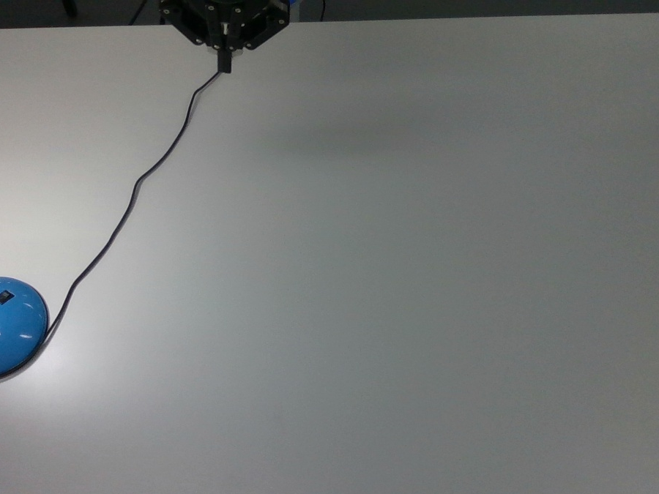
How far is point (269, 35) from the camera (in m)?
0.649
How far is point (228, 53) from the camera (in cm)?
67.6
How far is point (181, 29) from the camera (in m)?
0.641
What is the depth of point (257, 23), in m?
0.661
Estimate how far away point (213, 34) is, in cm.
64.0
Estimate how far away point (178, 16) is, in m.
0.625
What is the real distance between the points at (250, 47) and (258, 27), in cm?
2.3
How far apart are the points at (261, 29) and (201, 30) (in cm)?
6.2
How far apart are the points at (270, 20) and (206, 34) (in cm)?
7.0
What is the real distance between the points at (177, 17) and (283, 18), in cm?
10.2
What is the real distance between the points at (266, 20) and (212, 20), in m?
0.054
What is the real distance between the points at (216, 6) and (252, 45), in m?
0.065
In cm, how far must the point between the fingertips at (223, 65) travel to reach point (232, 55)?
2.9
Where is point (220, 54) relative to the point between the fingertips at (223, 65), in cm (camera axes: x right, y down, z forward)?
0.1, -0.1, -3.3
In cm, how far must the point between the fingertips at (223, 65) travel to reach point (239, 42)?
4.9
